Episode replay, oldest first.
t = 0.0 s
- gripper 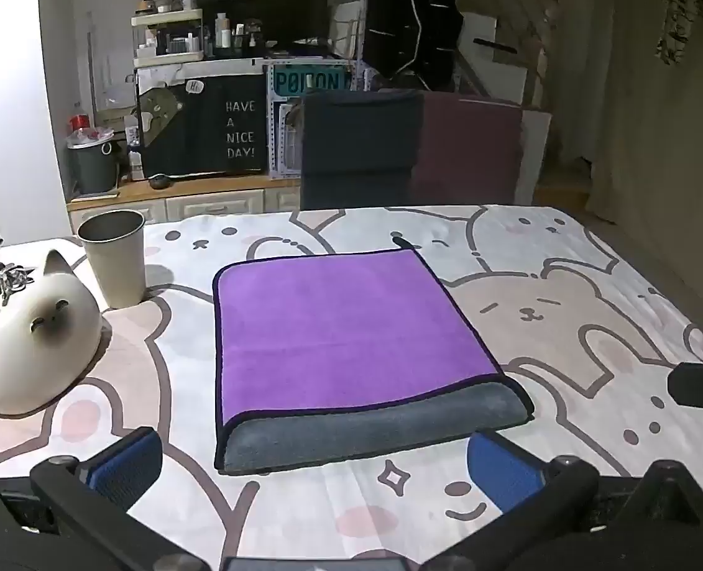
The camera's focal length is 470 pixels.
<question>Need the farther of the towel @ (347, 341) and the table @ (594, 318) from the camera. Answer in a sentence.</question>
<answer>That's the table.</answer>
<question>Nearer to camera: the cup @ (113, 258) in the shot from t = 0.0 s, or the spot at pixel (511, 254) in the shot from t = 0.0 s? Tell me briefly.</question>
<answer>the cup @ (113, 258) in the shot from t = 0.0 s</answer>
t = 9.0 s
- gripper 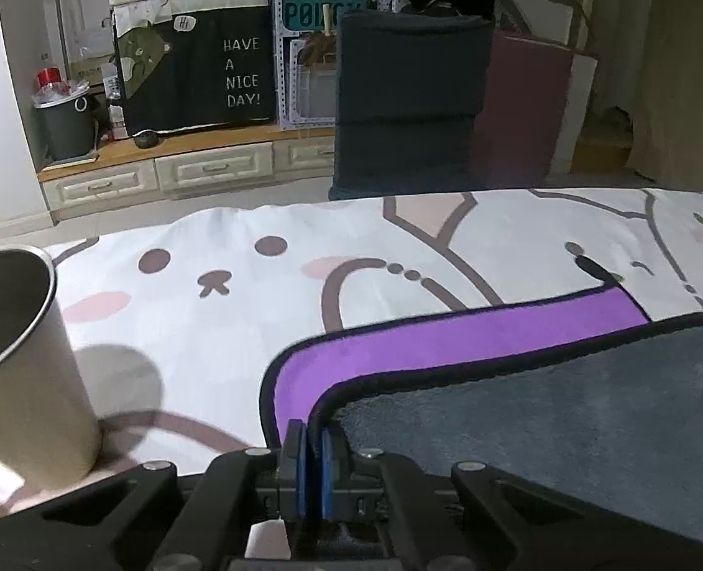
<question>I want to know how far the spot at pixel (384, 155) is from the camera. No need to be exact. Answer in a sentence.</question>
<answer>The depth is 105 centimetres.</answer>
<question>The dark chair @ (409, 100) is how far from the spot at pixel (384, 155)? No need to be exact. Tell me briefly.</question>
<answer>Straight line: 15 centimetres.</answer>
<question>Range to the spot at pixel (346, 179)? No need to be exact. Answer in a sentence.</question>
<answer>It's about 106 centimetres away.</answer>
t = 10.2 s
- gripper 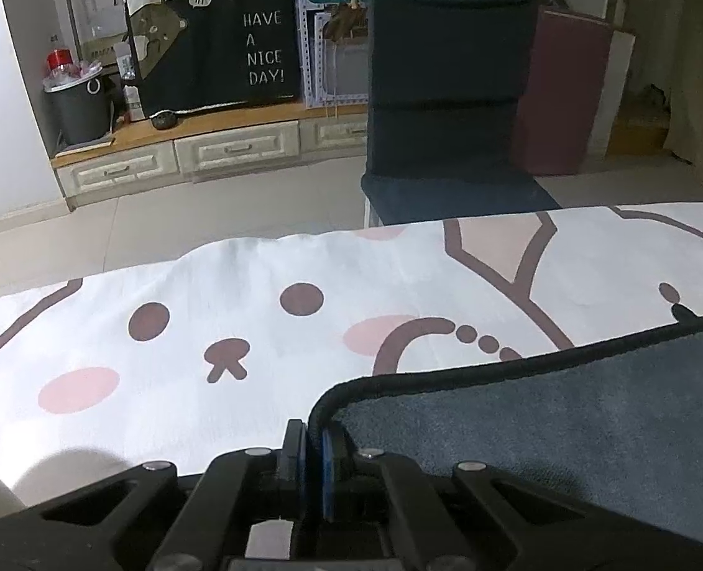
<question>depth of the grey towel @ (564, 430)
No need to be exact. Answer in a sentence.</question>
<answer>I'd estimate 19 centimetres.</answer>
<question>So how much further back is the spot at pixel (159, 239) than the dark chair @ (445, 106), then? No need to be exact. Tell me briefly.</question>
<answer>About 61 centimetres further away.</answer>
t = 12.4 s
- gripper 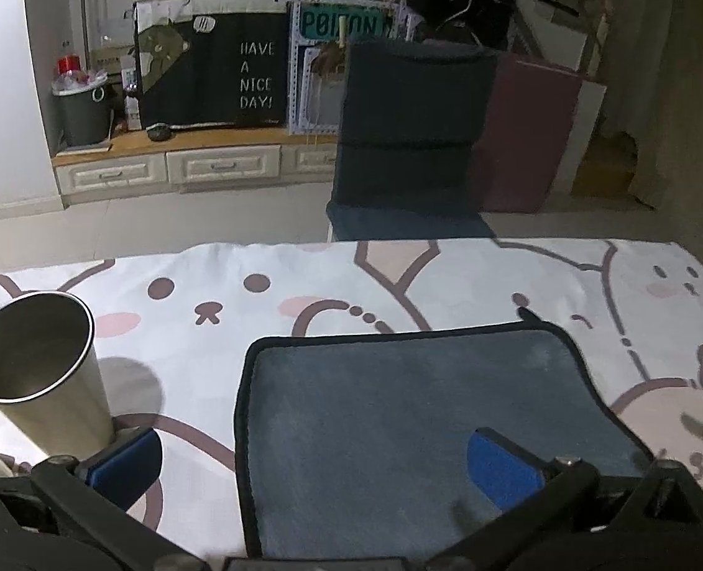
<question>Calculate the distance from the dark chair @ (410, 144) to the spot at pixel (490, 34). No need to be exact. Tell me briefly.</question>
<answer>approx 104 centimetres</answer>
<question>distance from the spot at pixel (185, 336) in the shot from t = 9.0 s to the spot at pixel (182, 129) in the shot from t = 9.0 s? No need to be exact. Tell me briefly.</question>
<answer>Around 172 centimetres, point to point.</answer>
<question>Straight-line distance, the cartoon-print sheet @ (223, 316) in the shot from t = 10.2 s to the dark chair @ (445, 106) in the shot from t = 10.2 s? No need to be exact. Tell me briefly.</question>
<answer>roughly 80 centimetres</answer>
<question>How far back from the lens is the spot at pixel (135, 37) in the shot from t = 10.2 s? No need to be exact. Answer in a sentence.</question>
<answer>The spot at pixel (135, 37) in the shot from t = 10.2 s sits about 139 centimetres away.</answer>
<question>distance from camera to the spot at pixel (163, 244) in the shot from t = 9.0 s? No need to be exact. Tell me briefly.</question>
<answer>Depth: 34 centimetres.</answer>
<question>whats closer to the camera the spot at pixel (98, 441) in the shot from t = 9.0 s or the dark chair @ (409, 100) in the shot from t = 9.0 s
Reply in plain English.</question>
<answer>Should be the spot at pixel (98, 441) in the shot from t = 9.0 s.</answer>
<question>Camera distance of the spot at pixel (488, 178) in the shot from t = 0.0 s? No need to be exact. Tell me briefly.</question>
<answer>About 229 centimetres.</answer>
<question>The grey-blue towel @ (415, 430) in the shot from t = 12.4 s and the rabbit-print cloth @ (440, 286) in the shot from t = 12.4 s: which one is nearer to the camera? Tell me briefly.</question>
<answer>The grey-blue towel, by the look of it.</answer>
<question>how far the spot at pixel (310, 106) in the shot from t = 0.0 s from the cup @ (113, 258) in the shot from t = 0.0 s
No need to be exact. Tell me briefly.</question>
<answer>Around 90 centimetres, point to point.</answer>
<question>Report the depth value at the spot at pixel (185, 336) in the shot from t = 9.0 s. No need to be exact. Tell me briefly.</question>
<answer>Around 27 centimetres.</answer>
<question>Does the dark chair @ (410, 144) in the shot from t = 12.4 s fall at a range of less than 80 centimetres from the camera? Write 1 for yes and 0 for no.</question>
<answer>0</answer>
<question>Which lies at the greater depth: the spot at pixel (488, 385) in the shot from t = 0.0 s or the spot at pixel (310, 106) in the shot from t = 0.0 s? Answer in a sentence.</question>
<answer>It's the spot at pixel (310, 106) in the shot from t = 0.0 s.</answer>
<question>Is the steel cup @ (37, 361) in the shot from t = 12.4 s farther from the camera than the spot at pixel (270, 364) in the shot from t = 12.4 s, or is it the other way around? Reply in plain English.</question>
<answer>Looks like the spot at pixel (270, 364) in the shot from t = 12.4 s.</answer>
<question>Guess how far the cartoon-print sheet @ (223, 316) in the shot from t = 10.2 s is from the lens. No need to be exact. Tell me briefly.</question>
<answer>Depth: 25 centimetres.</answer>
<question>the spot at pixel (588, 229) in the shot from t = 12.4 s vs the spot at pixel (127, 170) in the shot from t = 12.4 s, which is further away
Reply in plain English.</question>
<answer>The spot at pixel (588, 229) in the shot from t = 12.4 s.</answer>
